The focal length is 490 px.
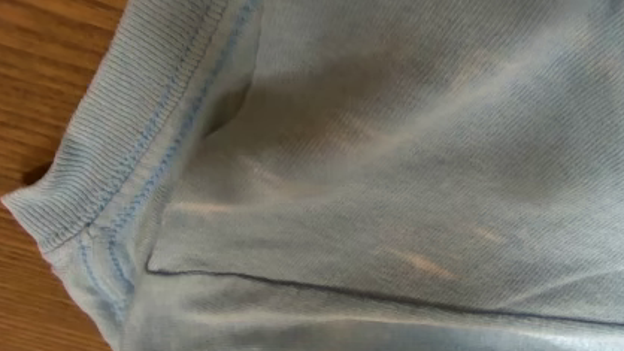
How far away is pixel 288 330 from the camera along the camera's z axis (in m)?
0.15

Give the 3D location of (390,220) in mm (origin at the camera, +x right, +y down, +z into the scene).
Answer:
(20, 12, 124)

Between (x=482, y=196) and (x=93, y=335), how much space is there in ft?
0.47

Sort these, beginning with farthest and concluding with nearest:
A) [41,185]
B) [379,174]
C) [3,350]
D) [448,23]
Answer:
[3,350] → [41,185] → [379,174] → [448,23]

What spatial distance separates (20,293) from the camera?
0.17 m

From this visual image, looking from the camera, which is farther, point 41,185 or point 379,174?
point 41,185

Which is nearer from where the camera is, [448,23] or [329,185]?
[448,23]

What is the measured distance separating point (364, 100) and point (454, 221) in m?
0.04

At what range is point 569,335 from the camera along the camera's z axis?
0.435ft

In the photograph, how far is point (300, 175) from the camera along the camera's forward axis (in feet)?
0.40

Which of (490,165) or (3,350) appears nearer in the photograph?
(490,165)

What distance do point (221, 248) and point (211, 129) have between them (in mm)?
37

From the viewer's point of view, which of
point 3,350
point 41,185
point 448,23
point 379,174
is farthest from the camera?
point 3,350

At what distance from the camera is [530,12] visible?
92mm

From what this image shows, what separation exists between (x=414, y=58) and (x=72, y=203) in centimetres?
10.0

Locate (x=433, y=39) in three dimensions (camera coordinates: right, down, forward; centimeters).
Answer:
(2.5, -2.8, 9.9)

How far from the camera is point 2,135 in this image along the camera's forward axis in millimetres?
137

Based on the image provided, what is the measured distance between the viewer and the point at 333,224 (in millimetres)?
128

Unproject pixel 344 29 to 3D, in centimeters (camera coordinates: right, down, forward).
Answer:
(0.7, -3.0, 10.3)

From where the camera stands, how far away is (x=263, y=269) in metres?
0.14

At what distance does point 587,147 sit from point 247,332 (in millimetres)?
113

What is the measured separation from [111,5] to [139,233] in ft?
0.20

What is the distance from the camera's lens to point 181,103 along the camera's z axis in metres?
0.12
